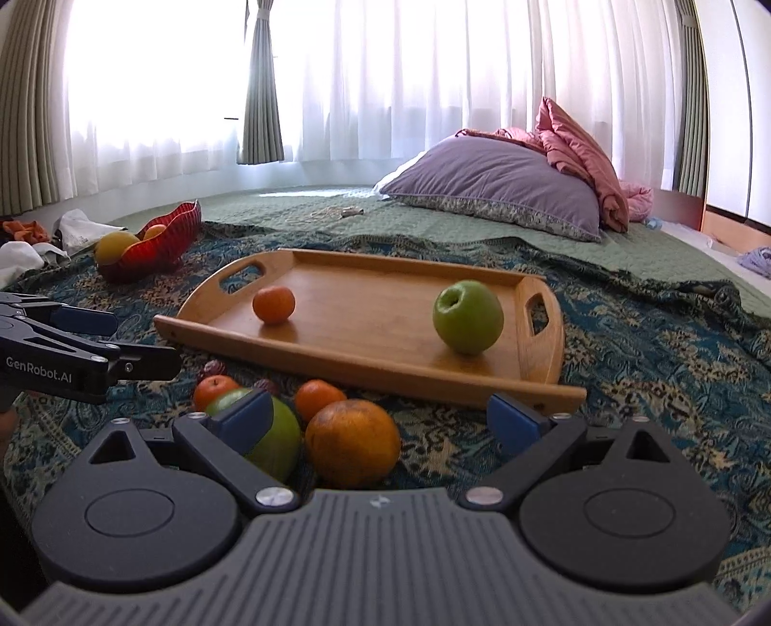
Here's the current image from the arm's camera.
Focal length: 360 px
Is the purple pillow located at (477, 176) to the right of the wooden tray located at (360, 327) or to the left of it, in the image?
Right
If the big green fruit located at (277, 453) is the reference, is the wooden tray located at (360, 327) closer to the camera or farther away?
Farther
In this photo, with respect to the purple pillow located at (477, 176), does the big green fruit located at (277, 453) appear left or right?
Left
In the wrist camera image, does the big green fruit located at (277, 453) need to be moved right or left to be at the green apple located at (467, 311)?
Right
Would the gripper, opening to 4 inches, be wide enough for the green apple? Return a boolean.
True
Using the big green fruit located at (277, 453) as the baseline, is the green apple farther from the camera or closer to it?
Farther
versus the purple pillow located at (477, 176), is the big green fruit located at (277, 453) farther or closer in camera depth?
Closer
